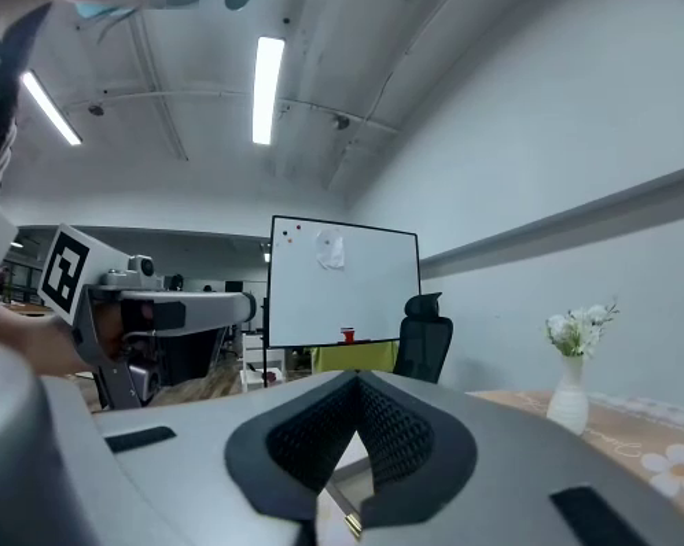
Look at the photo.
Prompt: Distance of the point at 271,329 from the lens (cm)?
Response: It's roughly 130cm from the lens.

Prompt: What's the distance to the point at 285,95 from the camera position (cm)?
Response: It's 179cm away.

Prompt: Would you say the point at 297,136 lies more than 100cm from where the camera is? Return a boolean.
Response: True

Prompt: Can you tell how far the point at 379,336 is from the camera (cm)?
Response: Around 151cm.

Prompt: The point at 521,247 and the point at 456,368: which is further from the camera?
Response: The point at 456,368 is more distant.

